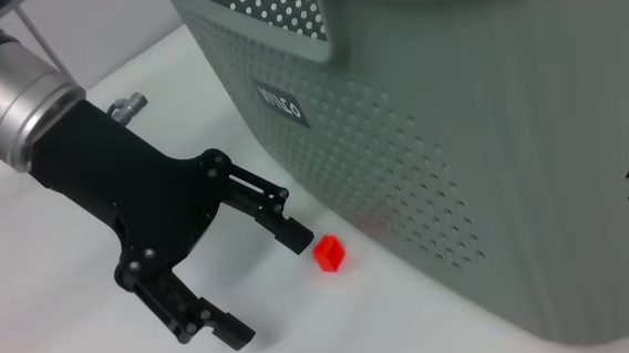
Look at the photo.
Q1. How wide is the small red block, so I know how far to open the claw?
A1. 0.019 meters

